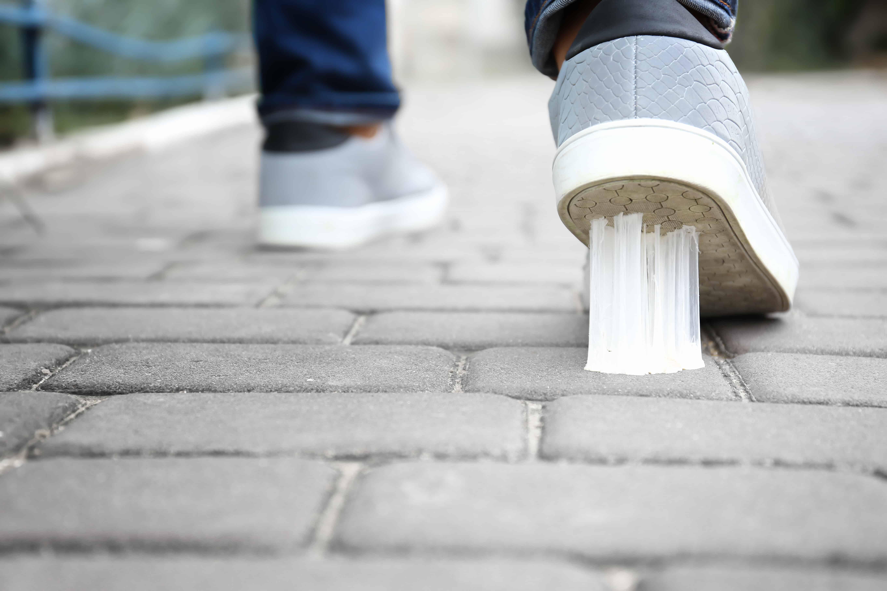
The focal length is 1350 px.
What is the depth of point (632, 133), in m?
0.653
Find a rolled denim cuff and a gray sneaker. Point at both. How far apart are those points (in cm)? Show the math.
Rolled denim cuff: pixel (325, 117), depth: about 107.8 cm
Gray sneaker: pixel (671, 162), depth: about 64.5 cm
Gap in the image plane: about 21.9 cm
Depth gap = 107.8 - 64.5 = 43.3 cm
Total distance = sqrt(gap in the image plane^2 + depth gap^2) = sqrt(21.9^2 + 43.3^2) = 48.5 cm
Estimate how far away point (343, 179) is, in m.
1.087
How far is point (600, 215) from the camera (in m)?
0.689
